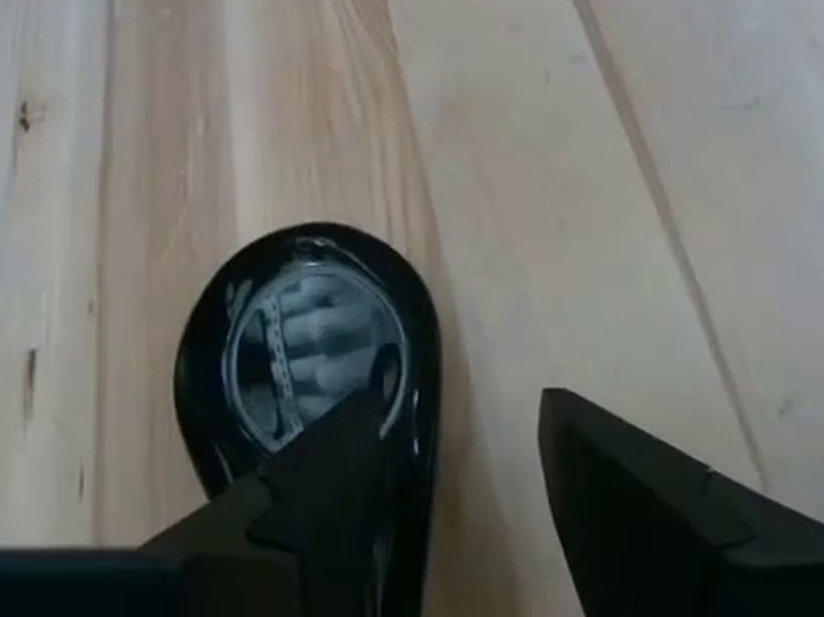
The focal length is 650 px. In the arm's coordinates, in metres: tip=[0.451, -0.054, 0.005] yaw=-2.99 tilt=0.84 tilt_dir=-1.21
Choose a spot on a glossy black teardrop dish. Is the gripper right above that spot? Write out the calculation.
Glossy black teardrop dish: pixel (300, 354)
Where the gripper would land: (474, 441)
Error right in the picture ≈ -0.028 m
Error up in the picture ≈ 0.013 m
Picture right, in the arm's axes = (cos(yaw), sin(yaw)) = (cos(-2.99), sin(-2.99)) = (-0.989, -0.151)
Picture up, in the arm's axes = (-sin(yaw), cos(yaw)) = (0.151, -0.989)
Move = error right · picture right + error up · picture up = -0.028 · (-0.989, -0.151) + 0.013 · (0.151, -0.989) = (0.030, -0.009) m
Target = tip + move = (0.451, -0.054) + (0.030, -0.009) = (0.481, -0.063) m
Distance to move = √(0.030² + (-0.009)²) = 0.031 m
Lined up (within 0.02 m)? 0.031 ≥ 0.02, so no
